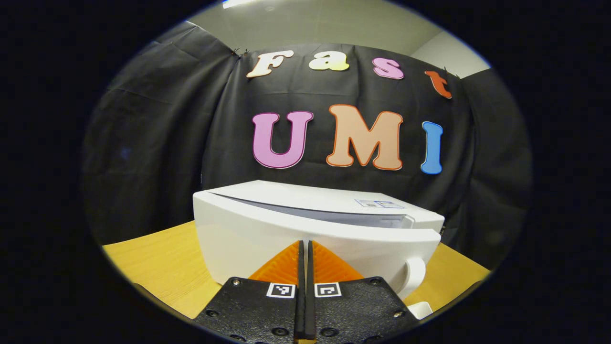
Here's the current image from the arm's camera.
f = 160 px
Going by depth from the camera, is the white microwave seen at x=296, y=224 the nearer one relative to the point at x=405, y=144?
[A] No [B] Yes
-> [B]
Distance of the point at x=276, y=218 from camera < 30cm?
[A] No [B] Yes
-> [B]
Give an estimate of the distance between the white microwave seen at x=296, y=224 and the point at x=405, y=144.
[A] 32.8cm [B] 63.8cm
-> [B]
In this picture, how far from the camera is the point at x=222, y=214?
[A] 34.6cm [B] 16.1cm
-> [B]
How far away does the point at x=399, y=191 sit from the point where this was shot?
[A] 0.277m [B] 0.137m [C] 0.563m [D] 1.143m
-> [C]
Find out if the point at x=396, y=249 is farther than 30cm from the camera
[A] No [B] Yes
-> [A]
